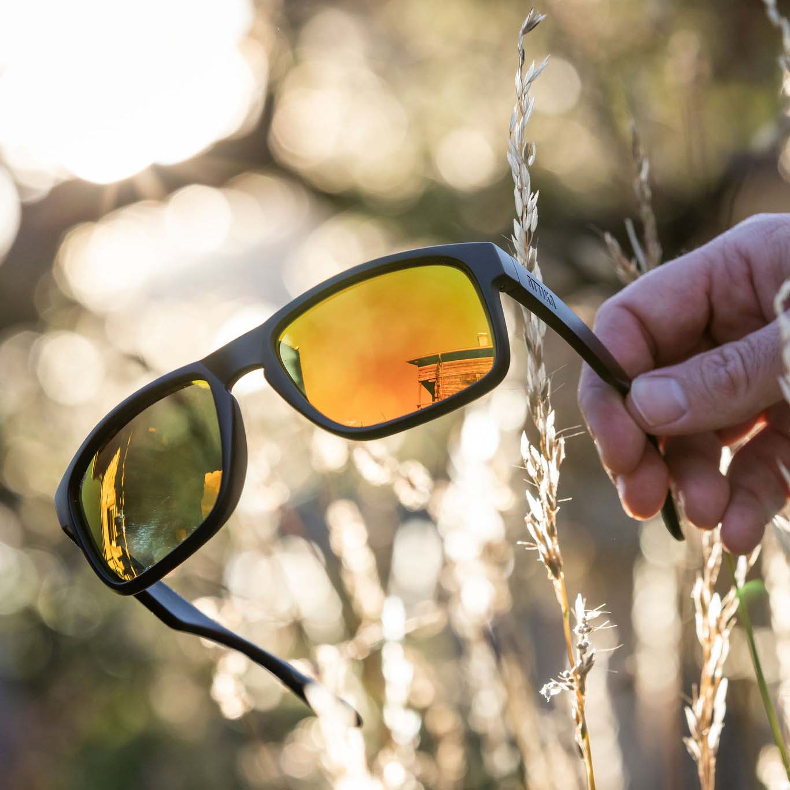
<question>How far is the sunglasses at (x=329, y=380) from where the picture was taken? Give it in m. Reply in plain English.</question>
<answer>It's 0.242 m away.</answer>
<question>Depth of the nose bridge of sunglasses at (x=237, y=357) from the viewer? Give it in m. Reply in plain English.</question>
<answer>Roughly 0.235 m from the viewpoint.</answer>
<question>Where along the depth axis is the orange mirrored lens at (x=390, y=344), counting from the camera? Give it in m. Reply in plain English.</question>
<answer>0.240 m.</answer>
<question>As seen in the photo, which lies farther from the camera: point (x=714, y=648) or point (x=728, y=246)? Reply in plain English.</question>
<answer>Point (x=728, y=246), I'd say.</answer>
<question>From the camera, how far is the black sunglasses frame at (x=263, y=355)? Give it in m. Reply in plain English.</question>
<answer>That's 0.232 m.</answer>
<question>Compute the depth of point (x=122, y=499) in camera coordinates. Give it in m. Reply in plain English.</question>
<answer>Approximately 0.240 m.</answer>
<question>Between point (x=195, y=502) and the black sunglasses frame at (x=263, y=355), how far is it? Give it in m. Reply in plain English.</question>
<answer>Around 0.044 m.</answer>
